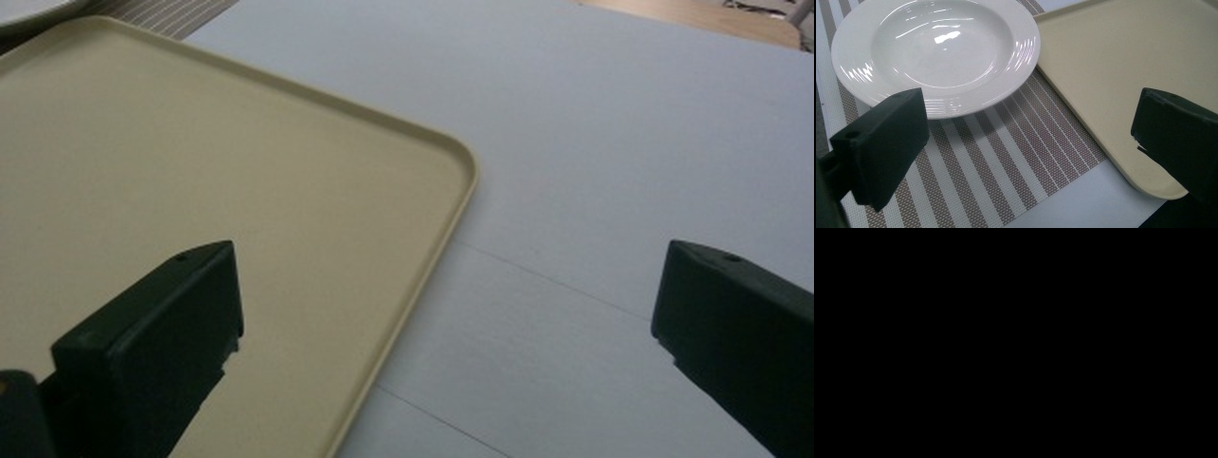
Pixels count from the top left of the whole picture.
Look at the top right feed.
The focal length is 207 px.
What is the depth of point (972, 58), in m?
0.249
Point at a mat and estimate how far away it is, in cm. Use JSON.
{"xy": [1006, 161], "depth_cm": 19.5}
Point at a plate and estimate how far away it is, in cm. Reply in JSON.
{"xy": [934, 52], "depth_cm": 24.7}
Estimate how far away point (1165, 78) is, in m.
0.271
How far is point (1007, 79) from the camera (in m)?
0.207
